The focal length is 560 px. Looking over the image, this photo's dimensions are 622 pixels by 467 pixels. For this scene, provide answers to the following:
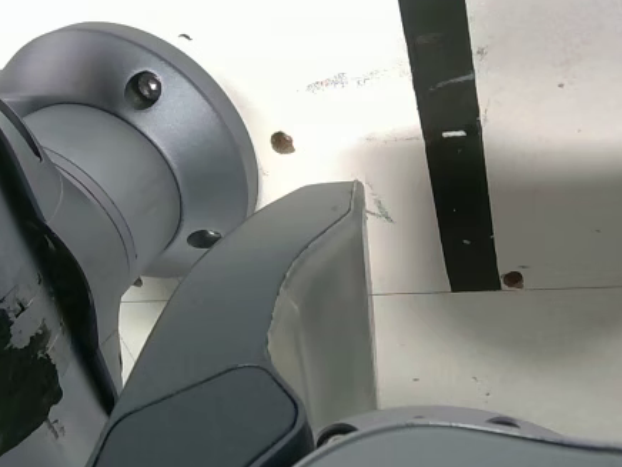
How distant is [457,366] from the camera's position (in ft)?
0.81

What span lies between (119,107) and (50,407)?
98mm

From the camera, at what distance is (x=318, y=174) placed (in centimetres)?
21.1

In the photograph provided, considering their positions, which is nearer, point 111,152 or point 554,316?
point 111,152

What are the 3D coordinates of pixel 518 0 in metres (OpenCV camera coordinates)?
(0.061, -0.069, 0.160)

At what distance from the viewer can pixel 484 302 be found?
222mm

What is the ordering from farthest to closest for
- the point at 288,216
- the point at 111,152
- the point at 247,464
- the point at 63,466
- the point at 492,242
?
the point at 492,242 > the point at 111,152 > the point at 63,466 > the point at 288,216 > the point at 247,464

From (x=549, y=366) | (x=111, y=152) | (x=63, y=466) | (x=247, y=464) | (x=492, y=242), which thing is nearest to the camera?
(x=247, y=464)

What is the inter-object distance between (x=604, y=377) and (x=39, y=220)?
21.9 cm

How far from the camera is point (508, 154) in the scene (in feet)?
0.61

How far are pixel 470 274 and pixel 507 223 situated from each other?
0.03m

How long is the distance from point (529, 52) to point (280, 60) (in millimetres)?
81

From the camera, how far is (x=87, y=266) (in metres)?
0.16

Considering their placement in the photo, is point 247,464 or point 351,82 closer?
point 247,464

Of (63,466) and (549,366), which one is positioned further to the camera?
(549,366)

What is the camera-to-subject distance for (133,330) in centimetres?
29.3

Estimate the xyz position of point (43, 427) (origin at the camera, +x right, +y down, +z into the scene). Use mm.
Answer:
(-71, 51, 152)

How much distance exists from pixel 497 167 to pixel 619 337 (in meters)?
0.09

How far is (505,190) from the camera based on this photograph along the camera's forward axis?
19.3cm

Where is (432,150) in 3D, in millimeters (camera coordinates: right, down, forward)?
(43, -29, 193)

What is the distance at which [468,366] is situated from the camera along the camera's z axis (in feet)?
0.80

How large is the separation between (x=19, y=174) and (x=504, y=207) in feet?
0.50

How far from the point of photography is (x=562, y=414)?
0.803 ft
